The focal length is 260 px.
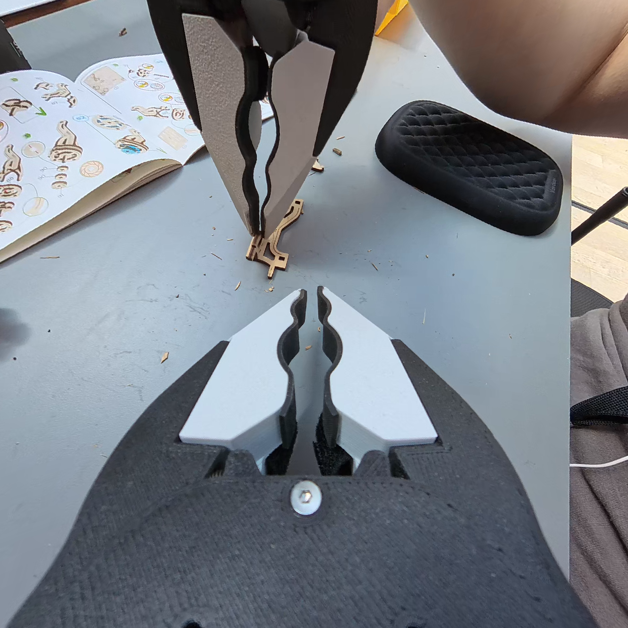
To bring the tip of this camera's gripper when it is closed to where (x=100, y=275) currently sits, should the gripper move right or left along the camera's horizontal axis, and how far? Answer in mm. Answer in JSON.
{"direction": "left", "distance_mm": 134}

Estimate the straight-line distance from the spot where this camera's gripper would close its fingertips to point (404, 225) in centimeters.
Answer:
12.2

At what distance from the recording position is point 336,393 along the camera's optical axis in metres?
0.08

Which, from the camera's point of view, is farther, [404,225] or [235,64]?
[404,225]

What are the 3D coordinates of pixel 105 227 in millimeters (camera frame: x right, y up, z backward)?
(-144, 60, -182)

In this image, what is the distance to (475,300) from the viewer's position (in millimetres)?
201

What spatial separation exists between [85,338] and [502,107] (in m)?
0.39

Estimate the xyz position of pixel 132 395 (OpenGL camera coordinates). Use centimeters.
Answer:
(-9.7, -4.3, -14.1)

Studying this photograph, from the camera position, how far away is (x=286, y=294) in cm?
18.1

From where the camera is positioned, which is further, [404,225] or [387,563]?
[404,225]

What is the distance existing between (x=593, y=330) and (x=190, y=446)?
1.042 feet

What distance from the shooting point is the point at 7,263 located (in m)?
0.16

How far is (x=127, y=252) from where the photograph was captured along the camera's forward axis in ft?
0.58

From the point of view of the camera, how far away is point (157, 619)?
0.04 m

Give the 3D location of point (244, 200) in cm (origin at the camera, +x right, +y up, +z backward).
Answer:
(-4.1, 6.8, -15.6)

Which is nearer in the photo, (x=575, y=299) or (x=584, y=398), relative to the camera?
(x=584, y=398)

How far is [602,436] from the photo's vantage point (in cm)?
17.6

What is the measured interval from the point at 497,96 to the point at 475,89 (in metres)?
0.02

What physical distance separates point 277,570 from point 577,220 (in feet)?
6.69

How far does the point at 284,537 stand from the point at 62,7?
1.725 ft

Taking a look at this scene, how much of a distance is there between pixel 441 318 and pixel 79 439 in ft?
0.73

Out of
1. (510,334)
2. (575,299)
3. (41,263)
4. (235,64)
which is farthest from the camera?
(575,299)

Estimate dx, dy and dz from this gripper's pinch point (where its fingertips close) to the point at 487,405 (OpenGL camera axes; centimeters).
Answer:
(11.1, -7.2, -1.5)

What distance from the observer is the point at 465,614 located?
3.8 centimetres

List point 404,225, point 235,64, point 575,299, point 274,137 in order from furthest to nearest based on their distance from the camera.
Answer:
point 575,299 → point 274,137 → point 404,225 → point 235,64

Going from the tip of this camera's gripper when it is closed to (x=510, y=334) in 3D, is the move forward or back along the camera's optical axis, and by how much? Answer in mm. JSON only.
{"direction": "forward", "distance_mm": 40}

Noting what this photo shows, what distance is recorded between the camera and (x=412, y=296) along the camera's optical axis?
0.20 metres
